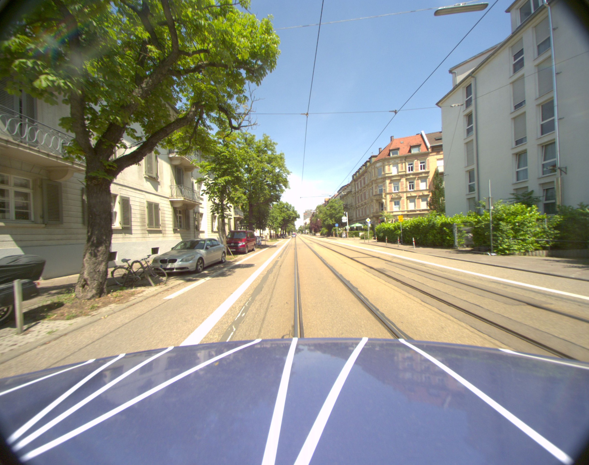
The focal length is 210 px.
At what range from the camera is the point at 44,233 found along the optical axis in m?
7.66

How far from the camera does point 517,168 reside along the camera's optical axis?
1574 cm

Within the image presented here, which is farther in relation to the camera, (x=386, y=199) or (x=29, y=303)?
(x=386, y=199)

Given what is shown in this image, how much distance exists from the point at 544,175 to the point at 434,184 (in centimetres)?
2086

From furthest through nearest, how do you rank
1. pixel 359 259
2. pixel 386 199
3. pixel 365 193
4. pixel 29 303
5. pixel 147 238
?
pixel 365 193 → pixel 386 199 → pixel 147 238 → pixel 359 259 → pixel 29 303

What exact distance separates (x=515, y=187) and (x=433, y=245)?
23.9 feet

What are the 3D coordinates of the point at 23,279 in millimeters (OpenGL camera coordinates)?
(-4853, -788, -3688)

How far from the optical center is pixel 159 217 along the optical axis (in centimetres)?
1416

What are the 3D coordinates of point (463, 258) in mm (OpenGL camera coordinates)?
(9460, -1337, -11673)

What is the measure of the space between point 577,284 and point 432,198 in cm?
3723

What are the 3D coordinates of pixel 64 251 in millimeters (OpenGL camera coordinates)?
(-9234, -643, -8274)

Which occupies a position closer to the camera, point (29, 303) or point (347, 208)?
point (29, 303)

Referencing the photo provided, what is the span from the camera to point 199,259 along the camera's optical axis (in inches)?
345

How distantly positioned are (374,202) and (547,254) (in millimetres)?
33805

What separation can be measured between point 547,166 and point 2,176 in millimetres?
27631

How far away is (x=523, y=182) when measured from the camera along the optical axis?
600 inches

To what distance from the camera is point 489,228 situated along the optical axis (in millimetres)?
11436

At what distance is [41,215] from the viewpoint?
7.55 metres

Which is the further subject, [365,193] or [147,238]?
[365,193]

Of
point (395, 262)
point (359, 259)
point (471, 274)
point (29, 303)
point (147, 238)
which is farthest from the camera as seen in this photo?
point (147, 238)

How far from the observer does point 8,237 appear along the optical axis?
6711 mm

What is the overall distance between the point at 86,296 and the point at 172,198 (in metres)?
12.5

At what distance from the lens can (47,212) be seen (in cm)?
769
